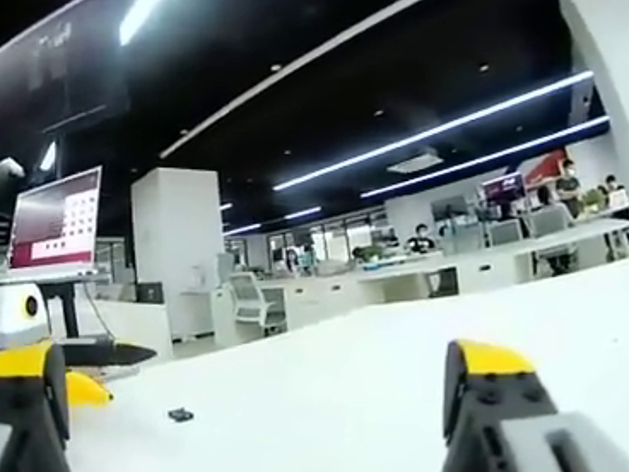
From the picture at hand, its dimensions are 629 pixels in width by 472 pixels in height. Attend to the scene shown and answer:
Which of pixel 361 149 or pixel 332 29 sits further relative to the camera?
pixel 361 149

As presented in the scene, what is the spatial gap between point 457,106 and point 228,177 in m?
3.682

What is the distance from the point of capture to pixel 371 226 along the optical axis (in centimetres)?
541.6

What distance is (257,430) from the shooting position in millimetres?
312

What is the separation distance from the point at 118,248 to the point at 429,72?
196.84 inches

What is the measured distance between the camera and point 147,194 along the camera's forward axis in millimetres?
4929

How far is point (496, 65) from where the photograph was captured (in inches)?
141.95

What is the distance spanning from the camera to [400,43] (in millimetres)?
3099

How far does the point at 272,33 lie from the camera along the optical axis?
2.685 metres

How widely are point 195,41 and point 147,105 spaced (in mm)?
1131

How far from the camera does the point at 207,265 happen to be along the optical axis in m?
4.990

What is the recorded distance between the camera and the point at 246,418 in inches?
13.63

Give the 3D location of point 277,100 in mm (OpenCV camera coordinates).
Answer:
(-388, -1518, 3833)

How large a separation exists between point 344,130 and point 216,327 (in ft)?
10.006

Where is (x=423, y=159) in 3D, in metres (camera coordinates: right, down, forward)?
(1.751, -1.158, 5.490)

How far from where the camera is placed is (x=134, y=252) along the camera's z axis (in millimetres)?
5058

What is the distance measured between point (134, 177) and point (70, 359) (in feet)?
17.967

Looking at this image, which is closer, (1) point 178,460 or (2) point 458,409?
(2) point 458,409

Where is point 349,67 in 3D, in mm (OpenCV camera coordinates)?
(404, -1698, 3407)

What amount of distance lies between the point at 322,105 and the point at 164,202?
2585mm

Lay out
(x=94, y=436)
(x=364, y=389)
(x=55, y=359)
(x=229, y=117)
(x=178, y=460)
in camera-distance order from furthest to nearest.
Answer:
(x=229, y=117) → (x=364, y=389) → (x=94, y=436) → (x=178, y=460) → (x=55, y=359)

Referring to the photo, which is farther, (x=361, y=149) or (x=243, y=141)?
(x=361, y=149)

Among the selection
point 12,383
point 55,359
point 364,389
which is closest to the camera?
point 12,383
